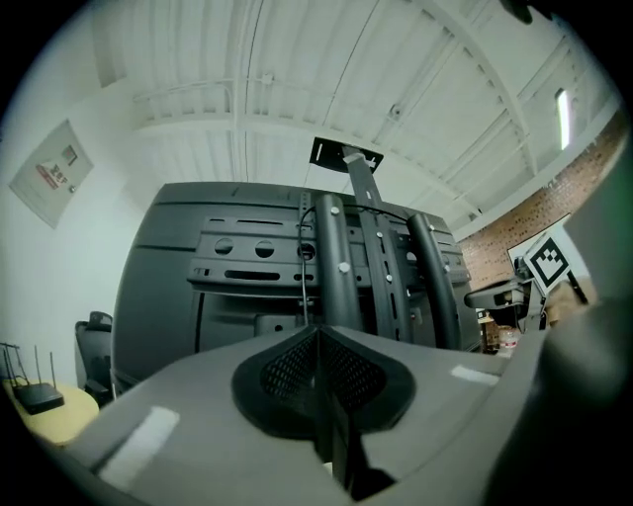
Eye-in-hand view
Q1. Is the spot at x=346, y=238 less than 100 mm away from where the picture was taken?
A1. No.

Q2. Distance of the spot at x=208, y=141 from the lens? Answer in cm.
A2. Maybe 115.8 cm.

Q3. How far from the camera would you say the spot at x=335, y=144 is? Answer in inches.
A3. Depth: 16.6 in.

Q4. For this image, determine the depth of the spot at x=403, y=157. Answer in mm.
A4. Roughly 1443 mm from the viewpoint.

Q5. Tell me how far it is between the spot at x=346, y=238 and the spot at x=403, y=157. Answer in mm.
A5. Close to 1958 mm.

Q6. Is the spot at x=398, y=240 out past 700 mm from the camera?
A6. No.

